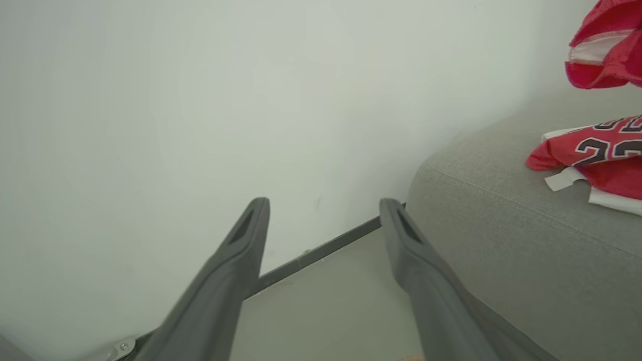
From the lens, the numbered jersey at (x=615, y=160) is about 368 mm away.
The estimated distance from the spot at pixel (x=433, y=324) to the numbered jersey at (x=615, y=160) is 512 mm.
Looking through the camera, the spot at pixel (x=392, y=337) is about 659 mm away.
The offset in depth of the spot at pixel (x=501, y=114) relative to the spot at pixel (x=75, y=217) is 486 mm.
